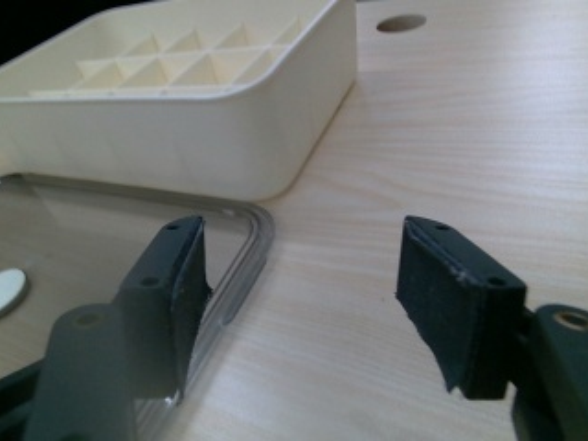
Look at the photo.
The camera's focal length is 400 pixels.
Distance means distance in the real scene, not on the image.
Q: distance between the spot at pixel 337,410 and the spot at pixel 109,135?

About 20.5 centimetres.

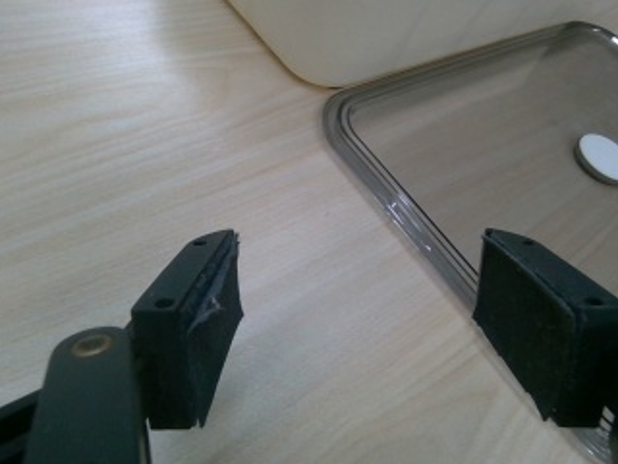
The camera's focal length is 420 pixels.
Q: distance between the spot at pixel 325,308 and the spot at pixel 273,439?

About 4.8 centimetres.

